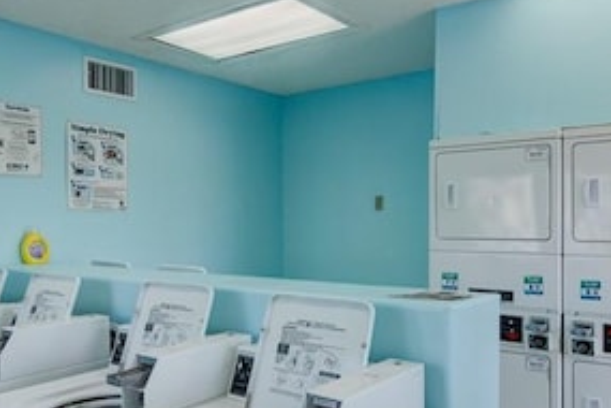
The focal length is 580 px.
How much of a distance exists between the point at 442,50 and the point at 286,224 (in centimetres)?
253

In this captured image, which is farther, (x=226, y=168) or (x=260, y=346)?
(x=226, y=168)

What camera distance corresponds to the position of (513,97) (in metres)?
3.07

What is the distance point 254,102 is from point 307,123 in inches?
20.1

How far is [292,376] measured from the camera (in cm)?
170

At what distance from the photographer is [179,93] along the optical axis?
456 cm

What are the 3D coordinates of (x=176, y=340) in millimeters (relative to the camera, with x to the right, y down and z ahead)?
(-465, 505, 2127)

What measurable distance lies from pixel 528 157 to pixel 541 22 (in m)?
0.77

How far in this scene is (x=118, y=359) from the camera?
246 cm

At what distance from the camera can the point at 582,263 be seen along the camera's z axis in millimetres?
2590

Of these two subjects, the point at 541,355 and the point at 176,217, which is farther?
the point at 176,217

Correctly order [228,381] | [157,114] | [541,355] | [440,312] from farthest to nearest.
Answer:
[157,114] > [541,355] > [228,381] > [440,312]

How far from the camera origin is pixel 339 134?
5055mm

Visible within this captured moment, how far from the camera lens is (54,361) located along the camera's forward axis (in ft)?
7.87

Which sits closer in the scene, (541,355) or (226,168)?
(541,355)

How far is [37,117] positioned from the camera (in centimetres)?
369

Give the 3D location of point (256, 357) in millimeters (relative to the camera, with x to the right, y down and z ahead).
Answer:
(-152, 495, 1837)

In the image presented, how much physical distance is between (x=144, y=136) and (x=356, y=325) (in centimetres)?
304

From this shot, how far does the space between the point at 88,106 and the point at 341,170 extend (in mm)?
2069

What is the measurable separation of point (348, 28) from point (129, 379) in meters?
2.61

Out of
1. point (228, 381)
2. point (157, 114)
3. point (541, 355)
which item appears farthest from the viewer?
point (157, 114)

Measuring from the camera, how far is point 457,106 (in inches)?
129

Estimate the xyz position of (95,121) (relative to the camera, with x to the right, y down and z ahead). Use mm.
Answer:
(-1387, -540, 3990)
